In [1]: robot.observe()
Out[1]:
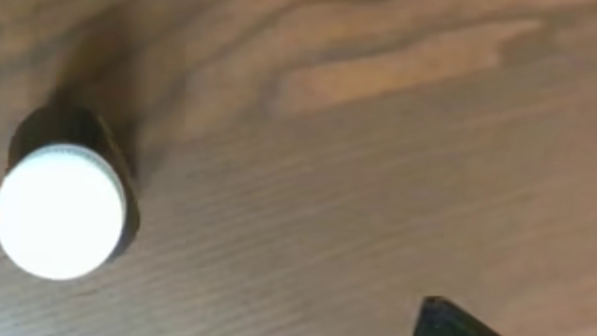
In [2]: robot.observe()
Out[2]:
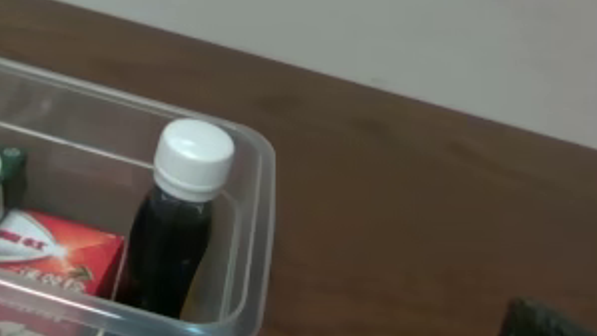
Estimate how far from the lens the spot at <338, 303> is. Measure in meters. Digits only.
0.377
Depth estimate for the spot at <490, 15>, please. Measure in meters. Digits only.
0.600
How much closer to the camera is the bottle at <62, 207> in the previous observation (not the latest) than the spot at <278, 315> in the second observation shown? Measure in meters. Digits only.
0.210
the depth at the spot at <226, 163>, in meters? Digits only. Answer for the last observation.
0.251
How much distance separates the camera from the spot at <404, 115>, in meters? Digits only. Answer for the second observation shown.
0.608
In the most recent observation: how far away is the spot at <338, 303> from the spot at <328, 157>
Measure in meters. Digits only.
0.153
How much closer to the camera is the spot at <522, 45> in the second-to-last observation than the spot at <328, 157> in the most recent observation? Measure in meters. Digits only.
0.207
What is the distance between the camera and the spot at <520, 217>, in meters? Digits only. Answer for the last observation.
0.520
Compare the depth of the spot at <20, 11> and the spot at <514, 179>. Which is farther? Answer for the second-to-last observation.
spot at <514, 179>
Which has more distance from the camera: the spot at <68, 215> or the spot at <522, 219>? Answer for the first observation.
spot at <522, 219>
